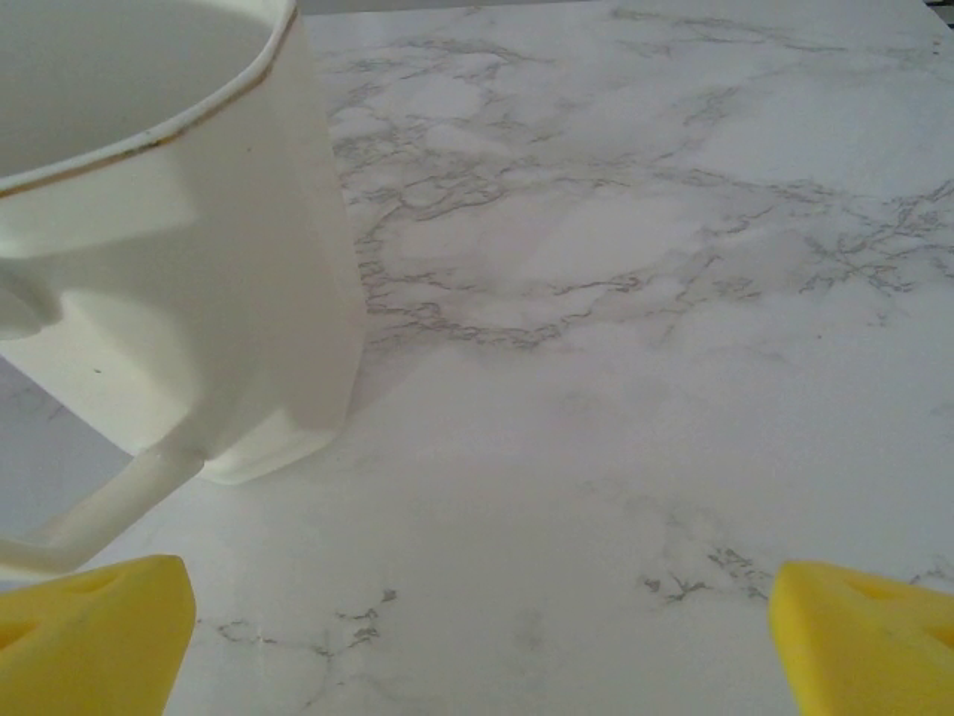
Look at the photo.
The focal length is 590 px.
- Does the extended centerline of the gripper come within 1.4 inches of the white ceramic mug seen at (184, 299)? True or false?
- False.
- What is the forward (approach-axis) distance from the jaw tips to the white ceramic mug seen at (184, 299)? Reply in plain English.
- Along the tool axis, the white ceramic mug seen at (184, 299) sits beyond the tool tip by 0.9 inches.
